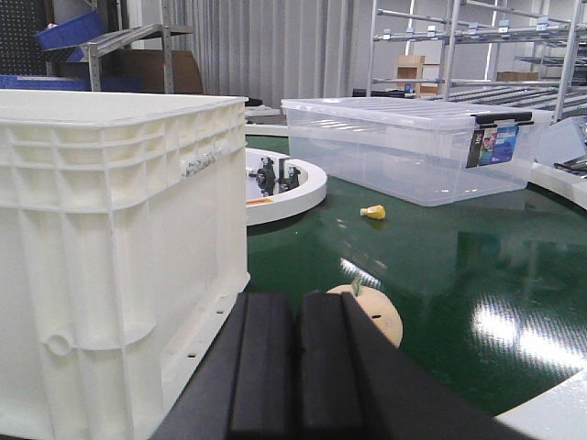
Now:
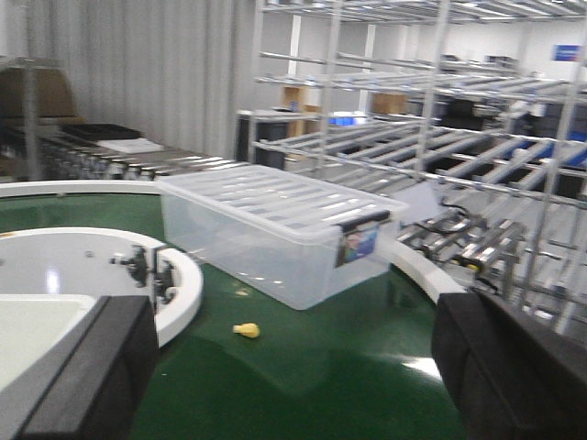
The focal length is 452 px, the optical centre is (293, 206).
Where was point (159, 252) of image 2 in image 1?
[285, 161]
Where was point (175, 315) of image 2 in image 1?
[301, 194]
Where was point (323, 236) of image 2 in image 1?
[456, 123]
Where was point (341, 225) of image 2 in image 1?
[476, 117]
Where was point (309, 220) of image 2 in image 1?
[440, 117]
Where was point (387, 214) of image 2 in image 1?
[529, 115]
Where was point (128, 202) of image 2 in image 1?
[253, 139]
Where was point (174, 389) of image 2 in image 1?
[306, 242]
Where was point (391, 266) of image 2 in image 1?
[528, 184]
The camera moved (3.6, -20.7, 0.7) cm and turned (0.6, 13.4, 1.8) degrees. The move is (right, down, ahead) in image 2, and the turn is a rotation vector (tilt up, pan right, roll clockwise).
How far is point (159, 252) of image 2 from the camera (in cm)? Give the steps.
In image 1: (285, 161)
Lens distortion: small
Without the rotation = (285, 161) rotated by (-0.6, -13.4, -1.8) degrees = (176, 166)
Disparity in y = 166 - 252 = -86 px
Pixels from centre = 166 - 206 = -40 px
Depth = (focal length * move down - pixels from centre * move ahead) / disparity = (452 * (-20.7) - (-40) * 0.7) / (-86) = (-9356.4 - (-28)) / (-86) = -9328.4 / (-86) = 108.5 cm
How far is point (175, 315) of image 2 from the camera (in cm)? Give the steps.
In image 1: (301, 194)
Lens distortion: small
Without the rotation = (301, 194) rotated by (-0.6, -13.4, -1.8) degrees = (193, 200)
Disparity in y = 200 - 315 = -115 px
Pixels from centre = 200 - 206 = -6 px
Depth = (focal length * move down - pixels from centre * move ahead) / disparity = (452 * (-20.7) - (-6) * 0.7) / (-115) = (-9356.4 - (-4.2)) / (-115) = -9352.2 / (-115) = 81.3 cm
